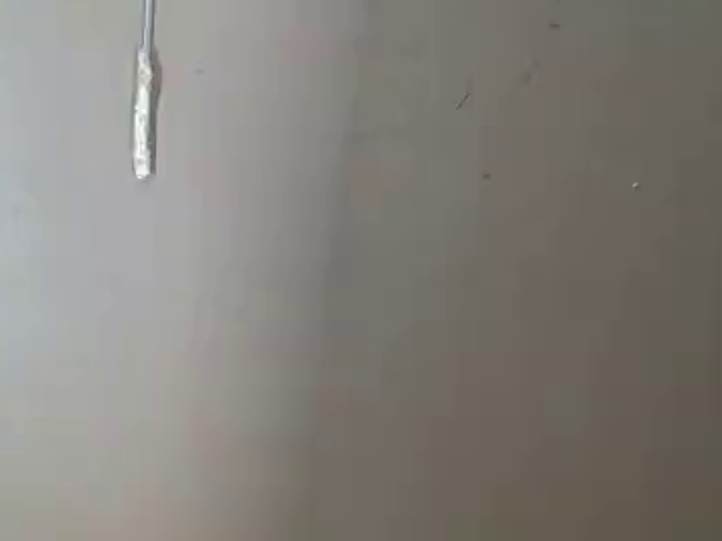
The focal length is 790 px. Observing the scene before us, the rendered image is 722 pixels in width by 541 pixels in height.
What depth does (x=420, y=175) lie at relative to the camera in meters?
0.59

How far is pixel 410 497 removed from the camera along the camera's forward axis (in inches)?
25.31

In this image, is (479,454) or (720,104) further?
(479,454)

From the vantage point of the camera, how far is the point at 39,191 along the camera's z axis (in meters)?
0.60

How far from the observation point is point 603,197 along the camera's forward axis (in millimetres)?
590

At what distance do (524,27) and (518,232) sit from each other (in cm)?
14.9

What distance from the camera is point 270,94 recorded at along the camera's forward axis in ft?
1.91

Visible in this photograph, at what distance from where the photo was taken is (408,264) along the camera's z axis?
0.60 metres

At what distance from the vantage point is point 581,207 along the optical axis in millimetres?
592

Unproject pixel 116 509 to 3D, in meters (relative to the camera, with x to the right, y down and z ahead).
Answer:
(-0.203, 0.199, 0.652)

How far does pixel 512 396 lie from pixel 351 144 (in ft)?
0.77

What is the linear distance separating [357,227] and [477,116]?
0.12 meters

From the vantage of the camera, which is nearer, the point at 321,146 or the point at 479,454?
the point at 321,146

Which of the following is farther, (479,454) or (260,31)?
(479,454)

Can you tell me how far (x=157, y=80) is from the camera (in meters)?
0.58

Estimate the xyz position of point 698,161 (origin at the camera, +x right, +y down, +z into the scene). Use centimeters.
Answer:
(25.4, -8.2, 58.3)

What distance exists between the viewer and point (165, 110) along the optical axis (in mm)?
587

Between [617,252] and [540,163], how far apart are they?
0.09 metres

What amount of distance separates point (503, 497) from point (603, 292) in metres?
0.19

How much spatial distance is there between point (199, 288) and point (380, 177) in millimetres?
164

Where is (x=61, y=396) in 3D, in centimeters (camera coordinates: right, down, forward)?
(-24.0, 10.1, 63.4)
